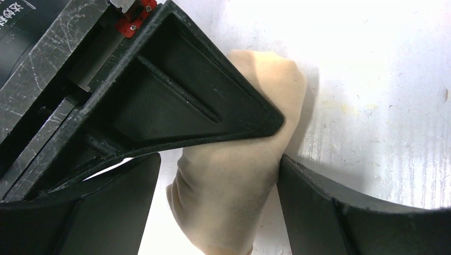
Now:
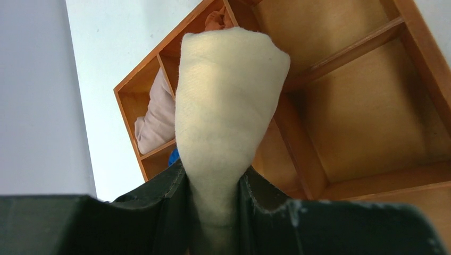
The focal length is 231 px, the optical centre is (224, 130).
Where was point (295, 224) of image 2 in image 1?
on the gripper
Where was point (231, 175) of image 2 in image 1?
moved
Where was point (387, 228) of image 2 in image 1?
on the gripper
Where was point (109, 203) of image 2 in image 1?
on the gripper
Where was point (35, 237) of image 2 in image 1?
on the gripper
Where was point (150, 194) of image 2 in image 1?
on the gripper
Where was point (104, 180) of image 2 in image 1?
out of view
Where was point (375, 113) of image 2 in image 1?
out of view
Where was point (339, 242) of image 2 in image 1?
on the gripper
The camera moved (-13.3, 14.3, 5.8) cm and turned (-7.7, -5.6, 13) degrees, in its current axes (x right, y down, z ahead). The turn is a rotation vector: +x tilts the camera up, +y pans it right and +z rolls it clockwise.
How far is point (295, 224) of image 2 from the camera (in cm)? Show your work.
Same point in image 1: it moves with the camera, so can't triangulate
Depth ≈ 3.1 cm
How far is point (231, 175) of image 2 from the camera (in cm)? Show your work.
Same point in image 1: it moved, so can't triangulate
Depth ≈ 9.7 cm
